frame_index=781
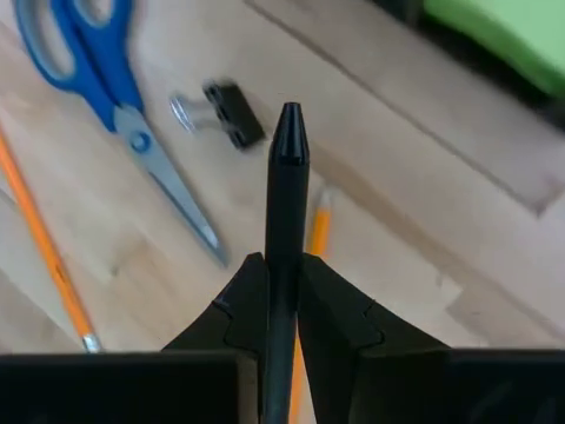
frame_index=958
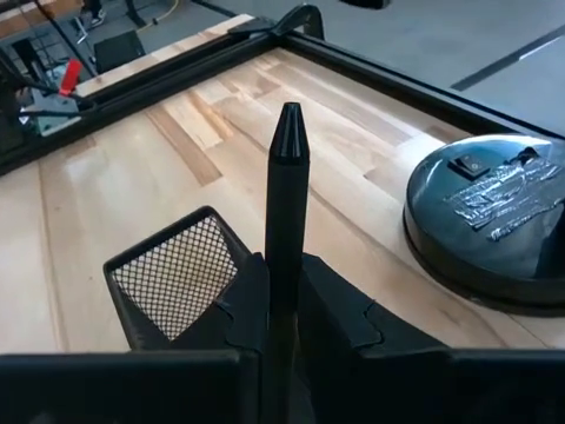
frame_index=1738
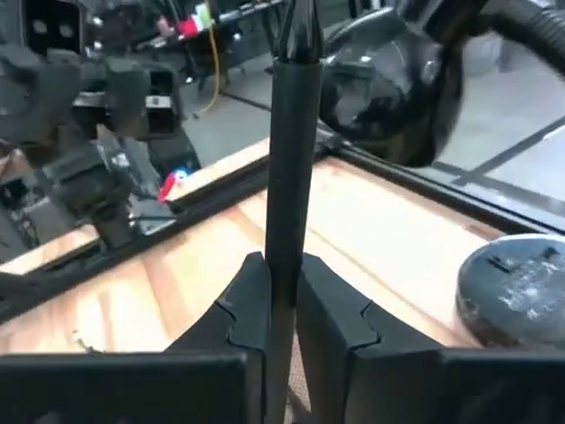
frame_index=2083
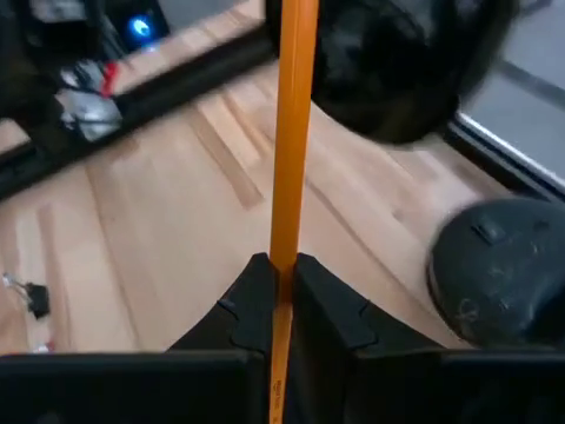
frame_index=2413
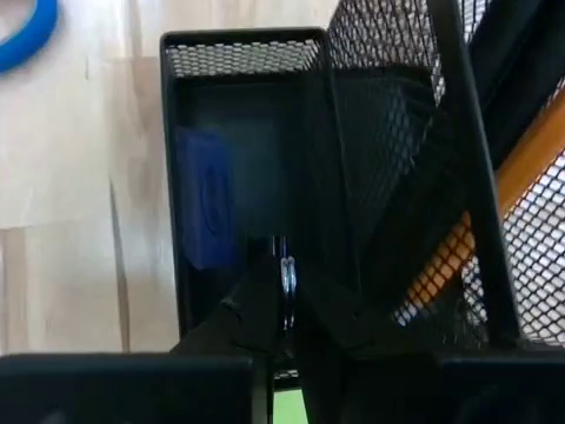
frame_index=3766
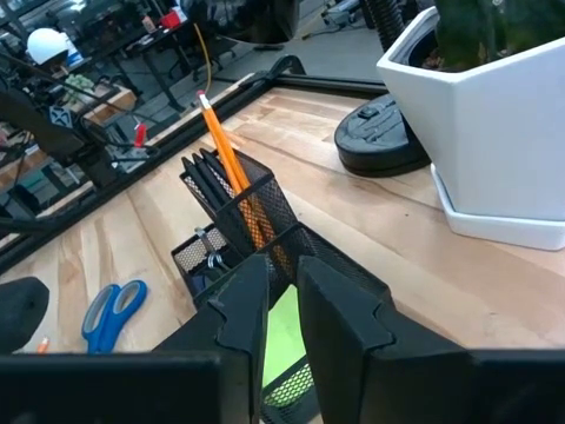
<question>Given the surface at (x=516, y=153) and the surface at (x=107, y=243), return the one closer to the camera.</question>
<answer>the surface at (x=516, y=153)</answer>
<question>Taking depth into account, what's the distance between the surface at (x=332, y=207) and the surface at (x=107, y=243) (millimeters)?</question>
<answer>roughly 347 millimetres</answer>
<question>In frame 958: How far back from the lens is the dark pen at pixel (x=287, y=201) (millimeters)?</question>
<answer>roughly 96 millimetres</answer>
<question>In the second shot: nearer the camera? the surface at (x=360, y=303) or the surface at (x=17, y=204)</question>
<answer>the surface at (x=360, y=303)</answer>
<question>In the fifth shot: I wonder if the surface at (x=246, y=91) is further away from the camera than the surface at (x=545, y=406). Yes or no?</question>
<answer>yes</answer>
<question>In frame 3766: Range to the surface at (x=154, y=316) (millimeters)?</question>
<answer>roughly 374 millimetres</answer>
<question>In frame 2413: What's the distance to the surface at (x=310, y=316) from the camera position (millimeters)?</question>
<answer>roughly 81 millimetres</answer>
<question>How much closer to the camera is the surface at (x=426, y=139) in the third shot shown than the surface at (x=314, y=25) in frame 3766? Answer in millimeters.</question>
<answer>3969 millimetres</answer>
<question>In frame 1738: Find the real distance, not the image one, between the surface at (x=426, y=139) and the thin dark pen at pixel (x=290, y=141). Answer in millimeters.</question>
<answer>roughly 225 millimetres</answer>
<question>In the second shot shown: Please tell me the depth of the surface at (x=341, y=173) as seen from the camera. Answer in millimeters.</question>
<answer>roughly 323 millimetres</answer>
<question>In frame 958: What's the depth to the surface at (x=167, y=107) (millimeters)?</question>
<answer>roughly 472 millimetres</answer>
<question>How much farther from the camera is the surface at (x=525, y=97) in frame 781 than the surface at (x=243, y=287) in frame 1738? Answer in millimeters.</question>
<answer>84 millimetres</answer>
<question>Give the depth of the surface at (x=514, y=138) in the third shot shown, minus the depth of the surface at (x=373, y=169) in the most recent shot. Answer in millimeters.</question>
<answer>1862 millimetres</answer>
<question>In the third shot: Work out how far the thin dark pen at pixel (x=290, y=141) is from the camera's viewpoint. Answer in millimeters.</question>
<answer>roughly 81 millimetres</answer>
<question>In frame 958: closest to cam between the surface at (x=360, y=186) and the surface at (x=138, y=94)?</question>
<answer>the surface at (x=360, y=186)</answer>
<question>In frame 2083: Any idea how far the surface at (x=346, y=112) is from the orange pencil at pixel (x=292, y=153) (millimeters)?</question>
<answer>roughly 128 millimetres</answer>
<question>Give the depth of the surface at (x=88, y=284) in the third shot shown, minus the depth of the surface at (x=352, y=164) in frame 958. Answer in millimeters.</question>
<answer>197 millimetres</answer>
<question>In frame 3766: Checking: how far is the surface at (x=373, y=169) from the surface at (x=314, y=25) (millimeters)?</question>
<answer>roughly 4360 millimetres</answer>
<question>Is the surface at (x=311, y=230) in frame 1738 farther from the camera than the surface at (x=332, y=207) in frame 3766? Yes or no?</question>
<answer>yes</answer>
